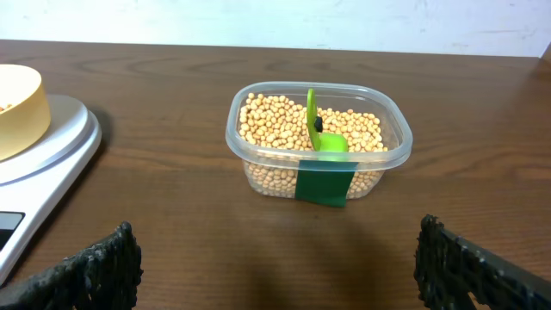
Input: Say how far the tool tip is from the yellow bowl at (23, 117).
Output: around 26.2 cm
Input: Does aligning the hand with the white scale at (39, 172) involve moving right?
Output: no
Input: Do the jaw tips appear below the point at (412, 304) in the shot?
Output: no
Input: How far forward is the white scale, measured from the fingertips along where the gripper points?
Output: around 15.1 cm
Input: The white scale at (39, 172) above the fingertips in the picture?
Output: yes
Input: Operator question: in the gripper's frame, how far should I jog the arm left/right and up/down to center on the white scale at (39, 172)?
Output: left 21.6 cm, then down 5.1 cm
